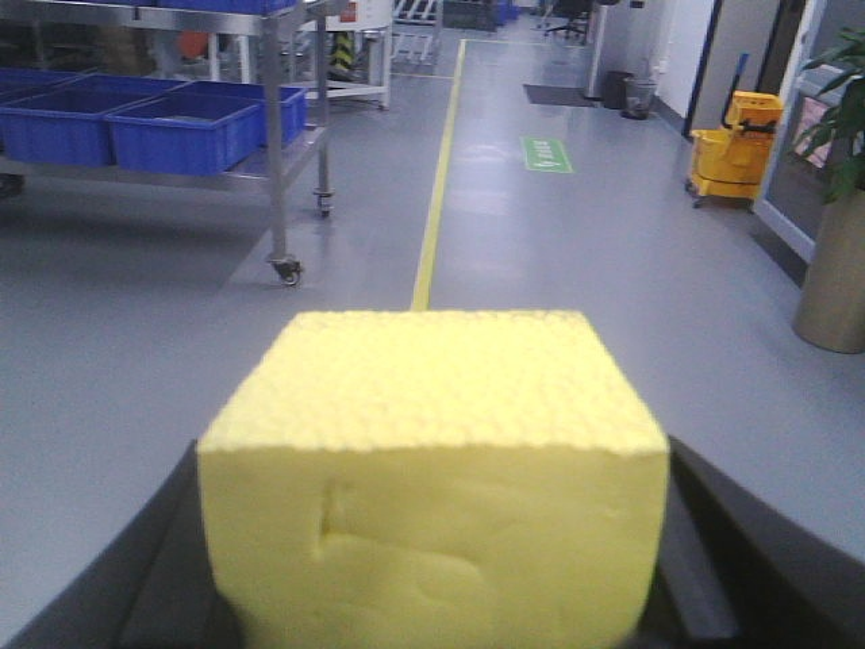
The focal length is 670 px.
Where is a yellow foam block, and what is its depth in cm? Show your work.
Position in the image: (433, 475)
Edge pixels: (199, 479), (668, 479)
Apparent size = 668 − 199 = 469 px
Real size ≈ 5.5 cm
Distance from the camera = focal length × real size ÷ apparent size = 670 × 5.5 ÷ 469 = 7.9 cm
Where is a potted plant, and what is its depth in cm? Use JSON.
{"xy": [835, 204], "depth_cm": 198.9}
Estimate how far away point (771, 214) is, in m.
2.680
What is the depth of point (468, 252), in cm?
265.9
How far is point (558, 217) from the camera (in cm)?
304.0
